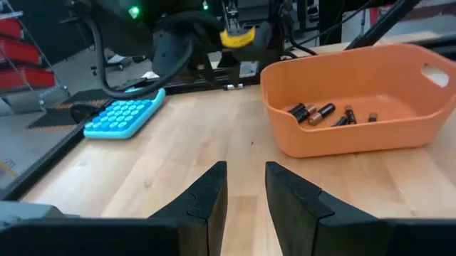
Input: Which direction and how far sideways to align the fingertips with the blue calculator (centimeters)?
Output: Left by 21.0 cm
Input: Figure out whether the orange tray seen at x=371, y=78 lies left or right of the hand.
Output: Right
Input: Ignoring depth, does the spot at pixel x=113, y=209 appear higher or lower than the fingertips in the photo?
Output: Lower
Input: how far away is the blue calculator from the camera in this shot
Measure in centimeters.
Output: 40.7 cm
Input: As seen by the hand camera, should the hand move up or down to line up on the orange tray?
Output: Up
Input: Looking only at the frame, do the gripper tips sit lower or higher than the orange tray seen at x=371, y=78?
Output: Lower
